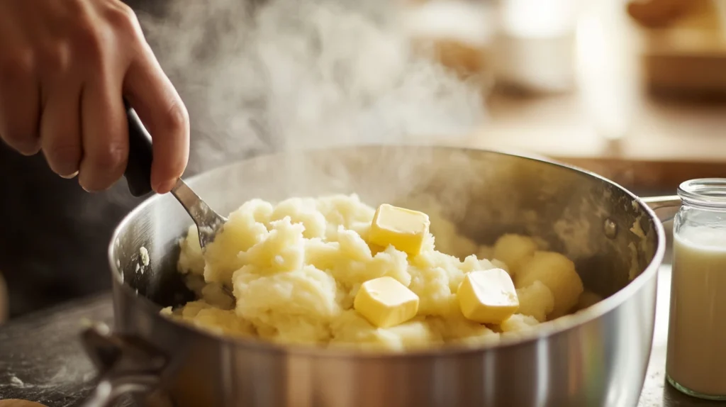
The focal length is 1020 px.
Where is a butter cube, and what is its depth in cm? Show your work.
Location: (386, 302)
Opposite edges: (356, 298), (417, 307)
Size in the image = √((417 - 356)² + (307 - 298)²) = 62 px
Real size ≈ 3.3 cm
Depth = focal length × real size / size in the image = 1020 × 3.3 / 62 = 54.3 cm
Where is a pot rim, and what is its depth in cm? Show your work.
Location: (425, 352)
Opposite edges: (116, 283), (656, 274)
Size in the image = √((656 - 116)² + (283 - 274)²) = 540 px
Real size ≈ 24.5 cm
Depth = focal length × real size / size in the image = 1020 × 24.5 / 540 = 46.3 cm
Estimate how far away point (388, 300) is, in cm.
52.9
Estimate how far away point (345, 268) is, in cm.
57.9
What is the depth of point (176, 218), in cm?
63.1
